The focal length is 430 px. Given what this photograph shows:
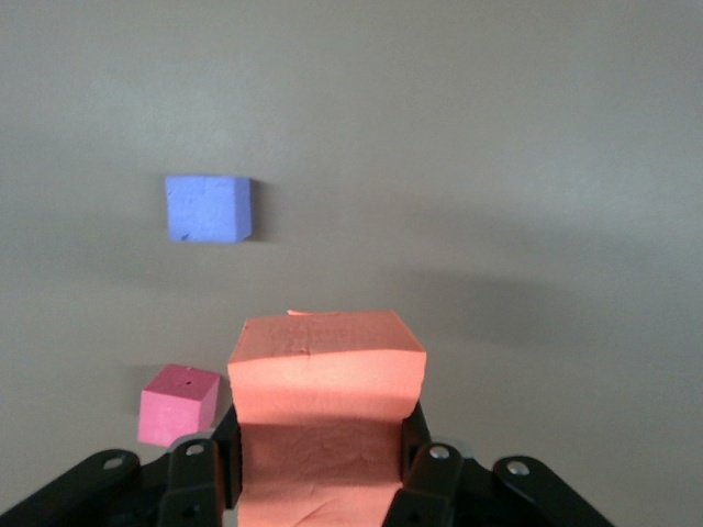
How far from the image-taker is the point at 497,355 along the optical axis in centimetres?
46.8

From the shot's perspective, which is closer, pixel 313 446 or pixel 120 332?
pixel 313 446

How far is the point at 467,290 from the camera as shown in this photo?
1.486ft

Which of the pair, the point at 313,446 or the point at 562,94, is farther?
the point at 562,94

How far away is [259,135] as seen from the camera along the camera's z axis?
0.421 m

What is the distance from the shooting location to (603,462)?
495mm

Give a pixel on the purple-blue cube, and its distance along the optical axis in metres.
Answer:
(208, 208), 0.379 metres

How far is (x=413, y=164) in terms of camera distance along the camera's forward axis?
42.5 cm

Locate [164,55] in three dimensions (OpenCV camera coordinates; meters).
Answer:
(-0.183, -0.205, 0.406)

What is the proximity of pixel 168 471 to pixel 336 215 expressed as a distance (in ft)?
1.141

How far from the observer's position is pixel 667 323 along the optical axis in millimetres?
458

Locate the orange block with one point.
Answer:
(324, 423)

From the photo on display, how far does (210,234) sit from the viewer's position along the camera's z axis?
0.385 metres

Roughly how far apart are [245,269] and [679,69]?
468mm

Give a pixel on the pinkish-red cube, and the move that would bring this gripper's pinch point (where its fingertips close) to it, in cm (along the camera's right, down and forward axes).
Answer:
[177,404], offset (-16.7, 7.4, 25.8)

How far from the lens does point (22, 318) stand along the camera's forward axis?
18.35 inches

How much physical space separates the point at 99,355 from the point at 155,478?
43.6 centimetres

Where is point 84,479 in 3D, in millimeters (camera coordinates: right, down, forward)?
(-64, 50, 100)

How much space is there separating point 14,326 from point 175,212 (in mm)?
260

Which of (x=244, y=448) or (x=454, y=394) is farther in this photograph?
(x=454, y=394)
